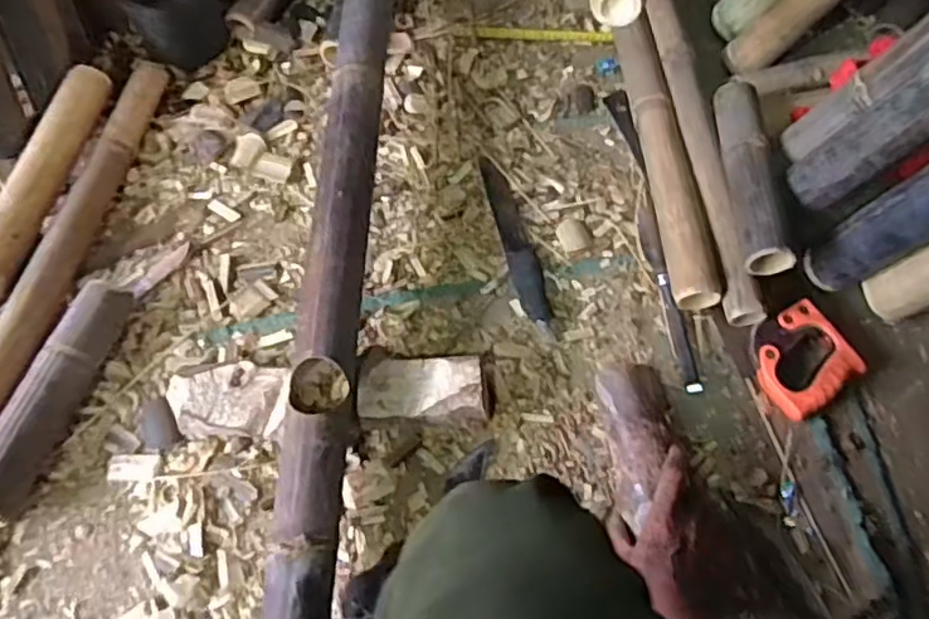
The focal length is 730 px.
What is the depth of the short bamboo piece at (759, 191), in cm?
88.1
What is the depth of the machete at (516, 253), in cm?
92.9
